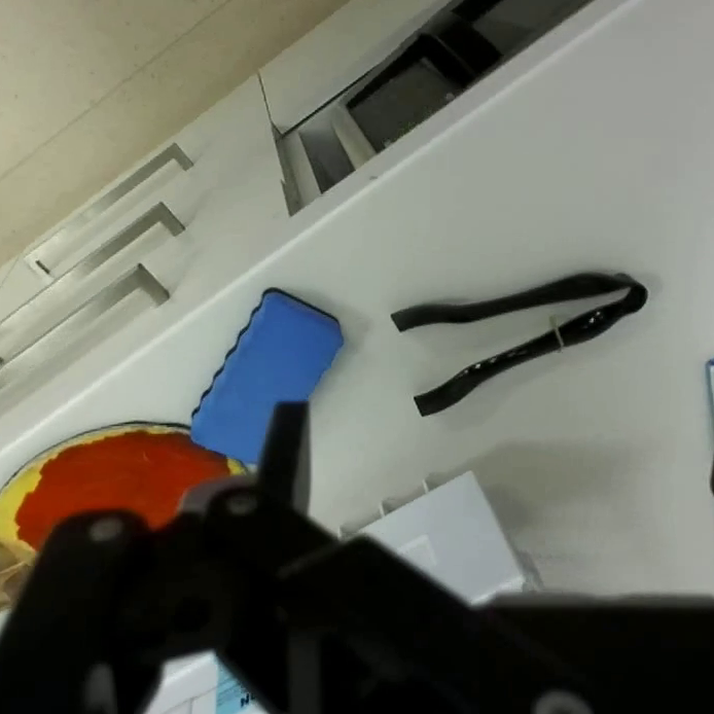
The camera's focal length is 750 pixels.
Suppose the red paddle gets nudged to the right in the picture; would it end up more centred? Answer: yes
After mirroring the image top-to-bottom, which would appear higher, the blue sponge or the red paddle? Answer: the red paddle
Relative to the red paddle, is the camera's pointing error a leftward one? Answer: no
